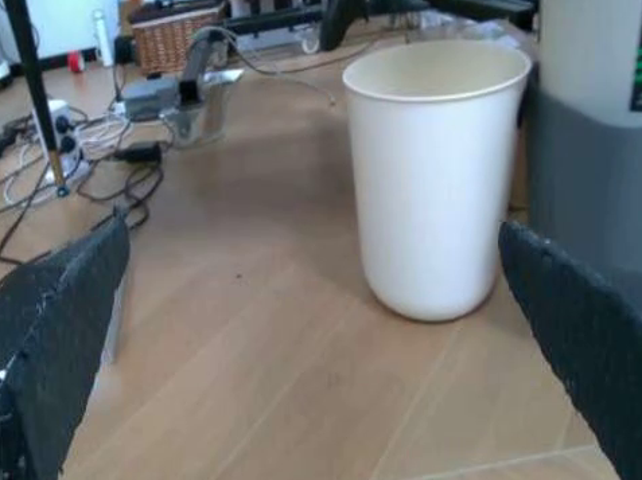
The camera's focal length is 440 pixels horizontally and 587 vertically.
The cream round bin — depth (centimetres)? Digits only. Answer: 47.1
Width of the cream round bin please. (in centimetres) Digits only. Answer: 18.9
